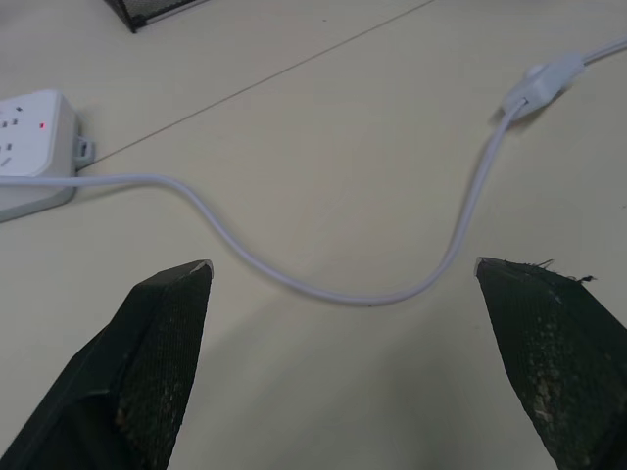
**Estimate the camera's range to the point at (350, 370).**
5.7 inches

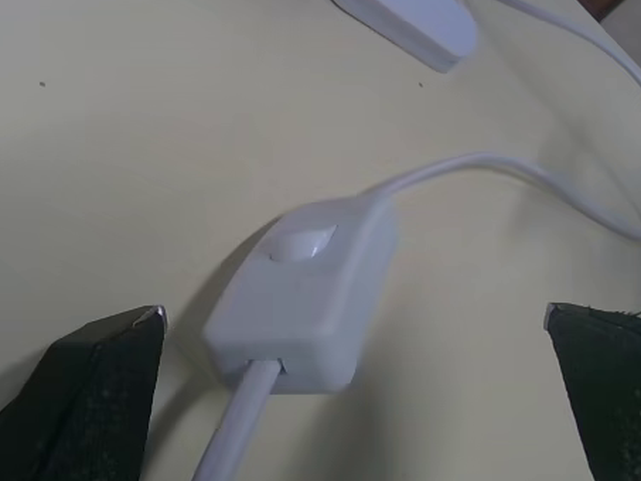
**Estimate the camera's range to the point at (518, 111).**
11.0 inches

